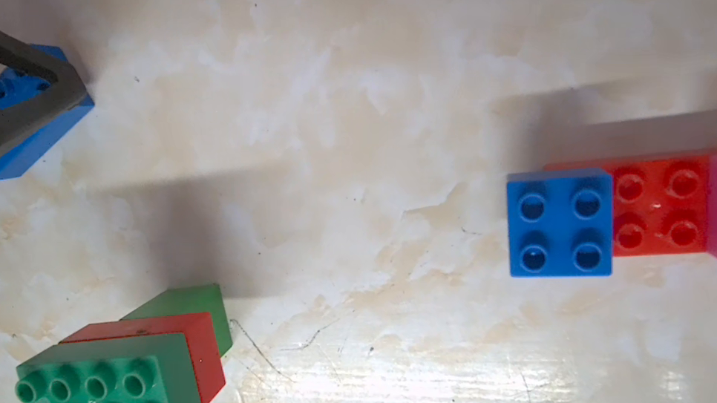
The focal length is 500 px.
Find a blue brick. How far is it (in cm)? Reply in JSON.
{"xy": [558, 205], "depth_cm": 16.5}
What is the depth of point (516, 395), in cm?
22.4
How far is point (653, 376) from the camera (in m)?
0.208
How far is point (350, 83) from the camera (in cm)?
21.3
